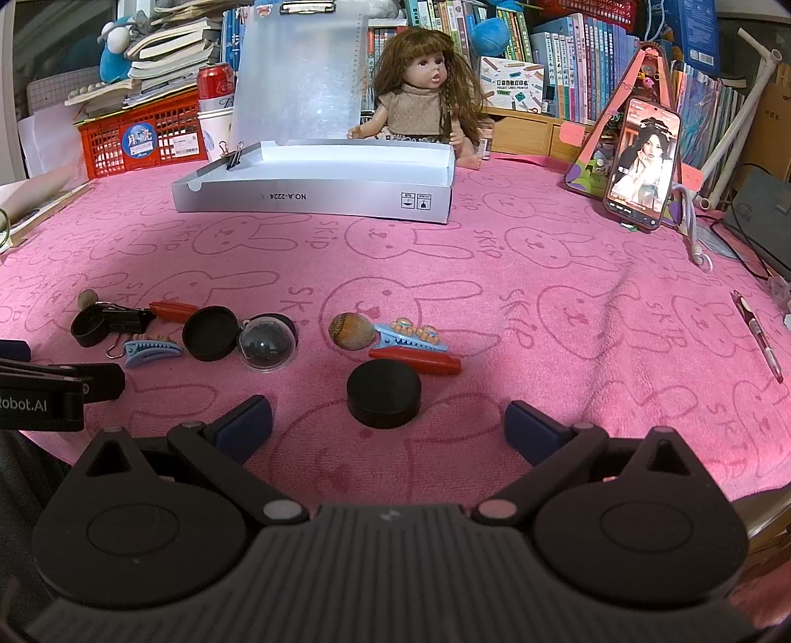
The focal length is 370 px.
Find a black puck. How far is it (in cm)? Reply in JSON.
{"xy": [383, 389], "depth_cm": 15.9}
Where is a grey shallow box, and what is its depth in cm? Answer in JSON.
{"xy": [388, 163], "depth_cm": 48.5}
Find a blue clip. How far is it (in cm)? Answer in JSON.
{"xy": [141, 351], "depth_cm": 17.0}
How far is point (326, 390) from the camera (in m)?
0.170
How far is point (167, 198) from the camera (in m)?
0.408
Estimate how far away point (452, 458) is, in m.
0.141
